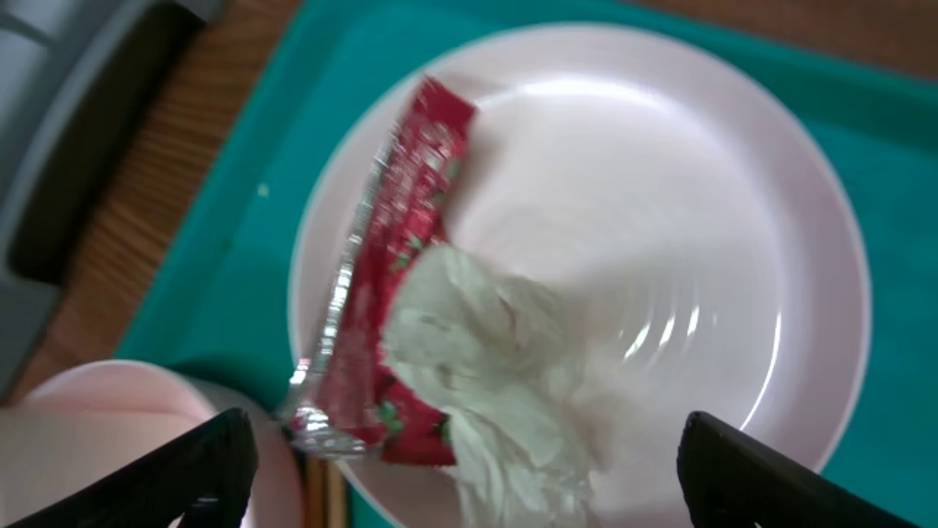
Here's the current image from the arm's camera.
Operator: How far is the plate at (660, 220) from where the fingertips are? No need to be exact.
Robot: ~11 centimetres.
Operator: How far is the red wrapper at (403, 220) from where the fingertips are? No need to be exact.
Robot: ~9 centimetres.
